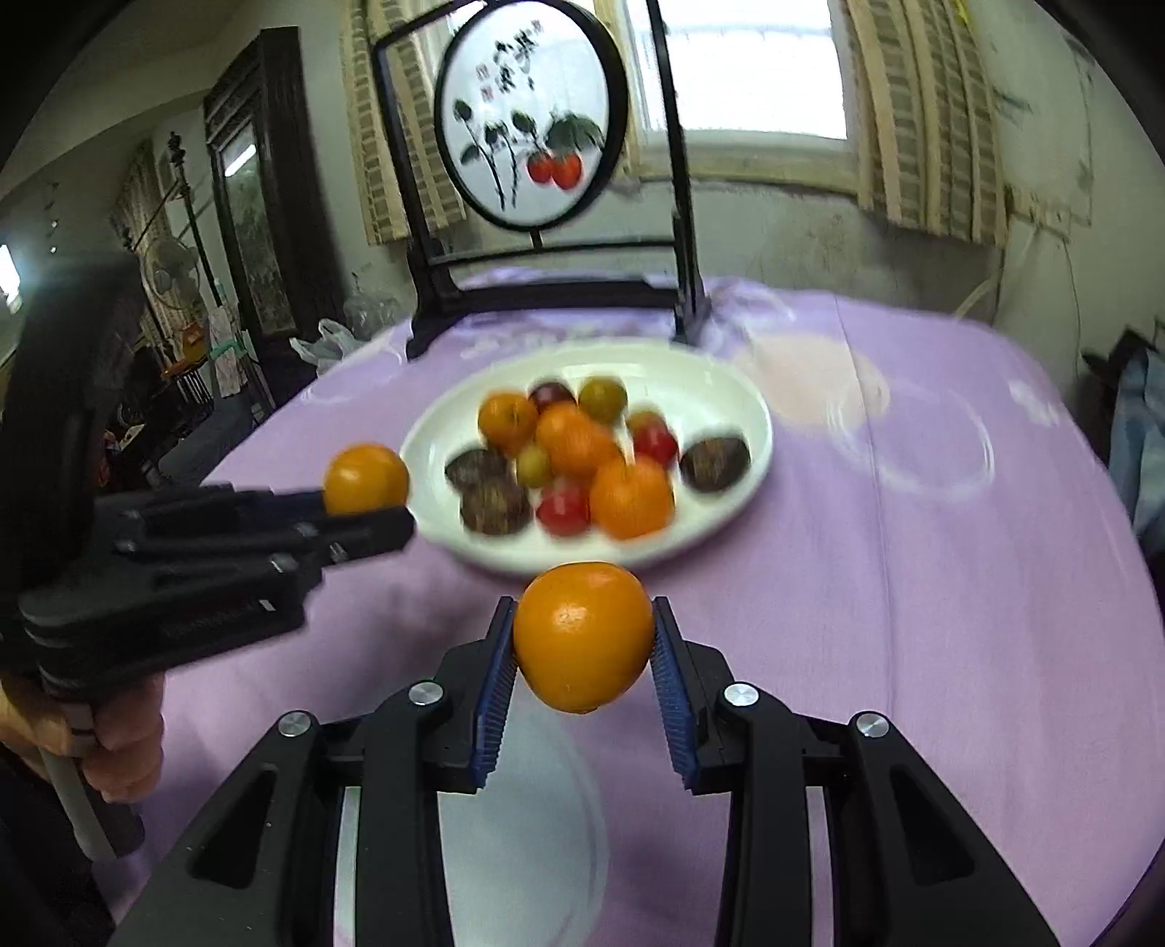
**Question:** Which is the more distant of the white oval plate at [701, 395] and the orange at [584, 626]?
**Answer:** The white oval plate

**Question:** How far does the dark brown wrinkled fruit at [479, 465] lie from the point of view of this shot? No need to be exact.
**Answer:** Around 29 cm

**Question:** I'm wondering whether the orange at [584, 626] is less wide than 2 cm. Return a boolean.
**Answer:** False

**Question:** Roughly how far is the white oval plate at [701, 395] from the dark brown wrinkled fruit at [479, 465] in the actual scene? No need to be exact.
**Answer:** Around 18 cm

